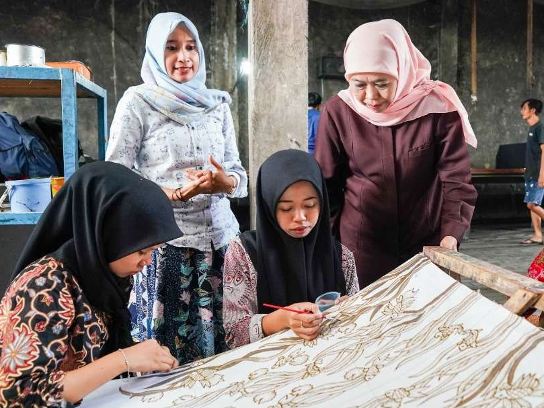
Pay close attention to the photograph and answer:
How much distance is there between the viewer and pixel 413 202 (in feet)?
6.34

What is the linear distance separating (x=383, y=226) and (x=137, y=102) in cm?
108

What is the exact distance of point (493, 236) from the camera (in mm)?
7068

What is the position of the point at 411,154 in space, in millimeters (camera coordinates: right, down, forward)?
(521, -186, 1848)

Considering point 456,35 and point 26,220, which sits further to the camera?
point 456,35

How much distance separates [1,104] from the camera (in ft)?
22.8

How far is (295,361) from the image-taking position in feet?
4.21

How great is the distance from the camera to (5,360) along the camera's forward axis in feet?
3.34

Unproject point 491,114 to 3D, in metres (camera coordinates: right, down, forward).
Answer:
(4.14, -1.69, 9.42)

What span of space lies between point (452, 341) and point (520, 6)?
33.3 ft

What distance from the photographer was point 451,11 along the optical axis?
29.4ft

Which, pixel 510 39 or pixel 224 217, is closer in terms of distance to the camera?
pixel 224 217

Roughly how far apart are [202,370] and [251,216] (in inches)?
60.4

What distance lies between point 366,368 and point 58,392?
72cm

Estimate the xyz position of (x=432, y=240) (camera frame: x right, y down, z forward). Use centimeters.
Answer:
(63, 15, 195)

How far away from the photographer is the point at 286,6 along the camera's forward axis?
8.51 ft

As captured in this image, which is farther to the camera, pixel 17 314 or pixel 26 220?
pixel 26 220

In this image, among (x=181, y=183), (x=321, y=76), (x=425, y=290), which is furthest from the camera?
(x=321, y=76)

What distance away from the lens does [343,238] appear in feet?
6.64

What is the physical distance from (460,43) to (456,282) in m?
8.99

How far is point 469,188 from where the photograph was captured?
1.85 m

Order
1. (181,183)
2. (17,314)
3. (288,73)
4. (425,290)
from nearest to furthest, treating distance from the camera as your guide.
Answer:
(17,314) → (425,290) → (181,183) → (288,73)

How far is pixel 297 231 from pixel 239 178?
580 millimetres
